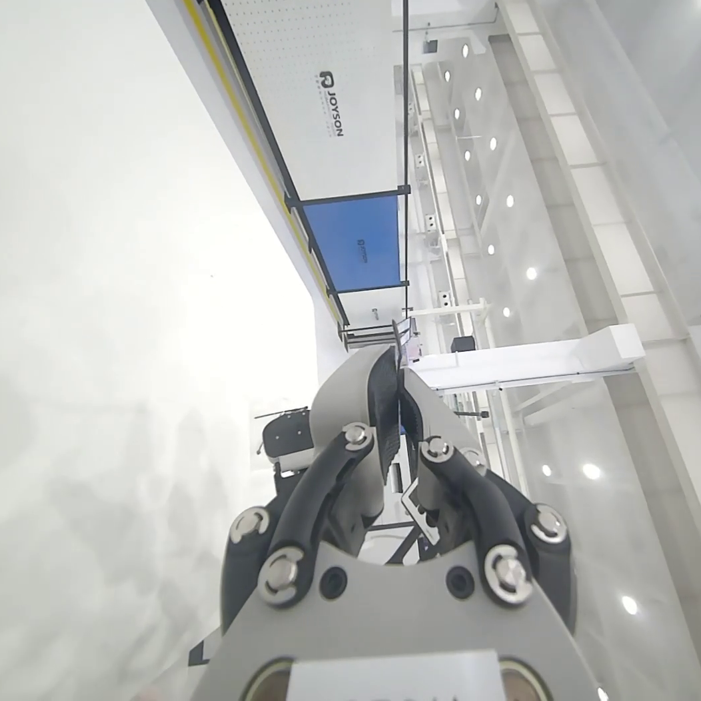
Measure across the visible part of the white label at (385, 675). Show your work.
Real span ≈ 3.4 cm
Endpoints: (291, 675), (500, 675)
Apparent span = 500 − 291 = 209 px
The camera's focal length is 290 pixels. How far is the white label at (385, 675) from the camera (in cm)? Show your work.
Distance = focal length × real span ÷ apparent span = 290 × 3.4 ÷ 209 = 4.7 cm
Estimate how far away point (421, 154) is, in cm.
548.8
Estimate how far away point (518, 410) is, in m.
4.559
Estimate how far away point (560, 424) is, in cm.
395.4
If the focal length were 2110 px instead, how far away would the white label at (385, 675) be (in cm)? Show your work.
Distance = focal length × real span ÷ apparent span = 2110 × 3.4 ÷ 209 = 34.3 cm
